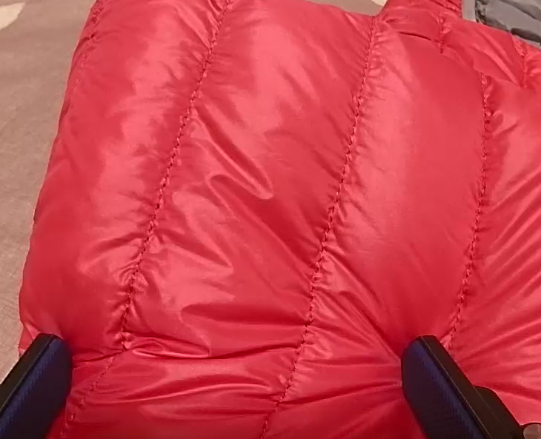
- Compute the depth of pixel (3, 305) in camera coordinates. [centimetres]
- 11.7 cm.
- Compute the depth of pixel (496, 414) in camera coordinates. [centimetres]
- 7.5 cm.
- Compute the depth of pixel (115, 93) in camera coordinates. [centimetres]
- 10.4 cm.
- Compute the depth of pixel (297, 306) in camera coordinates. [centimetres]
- 9.8 cm.
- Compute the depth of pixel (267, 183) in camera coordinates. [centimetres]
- 10.1 cm.
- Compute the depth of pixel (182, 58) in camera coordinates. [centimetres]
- 10.8 cm.
